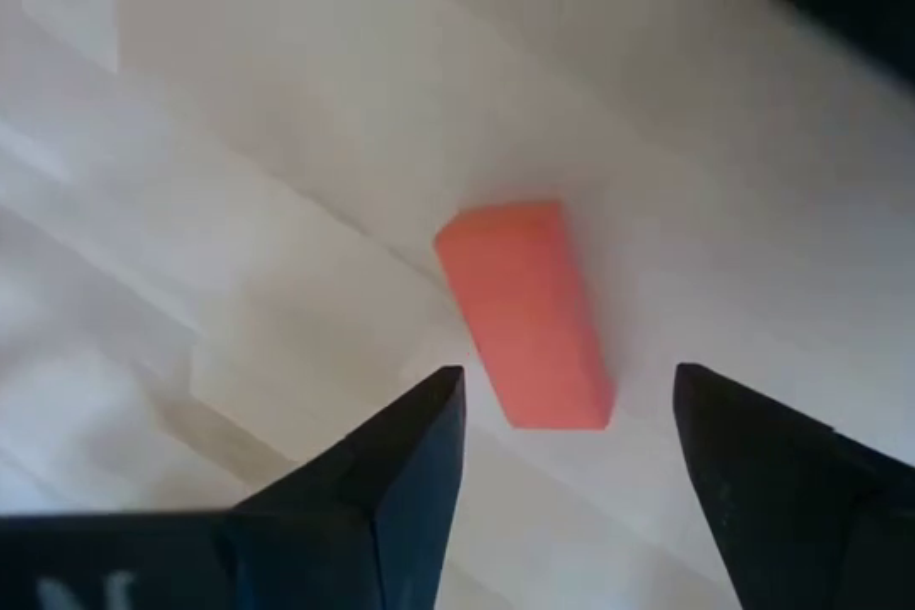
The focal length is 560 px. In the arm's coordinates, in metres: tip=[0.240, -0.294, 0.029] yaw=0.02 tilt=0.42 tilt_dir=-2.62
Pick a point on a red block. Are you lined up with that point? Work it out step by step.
Red block: pixel (527, 314)
Spot straight below the gripper: (614, 306)
Error right in the image ≈ -0.019 m
Error up in the image ≈ 0.000 m
Image right, in the arm's axes = (cos(yaw), sin(yaw)) = (cos(0.02), sin(0.02)) = (1.000, 0.020)
Image up, in the arm's axes = (-sin(yaw), cos(yaw)) = (-0.020, 1.000)
Move = error right * image right + error up * image up = -0.019 * (1.000, 0.020) + 0.000 * (-0.020, 1.000) = (-0.019, 0.000) m
New position = tip + move = (0.240, -0.294) + (-0.019, 0.000) = (0.221, -0.294) m
Distance to move = sqrt((-0.019)^2 + 0.000^2) = 0.019 m
Lined up (within 0.02 m)? 0.019 < 0.02, so yes
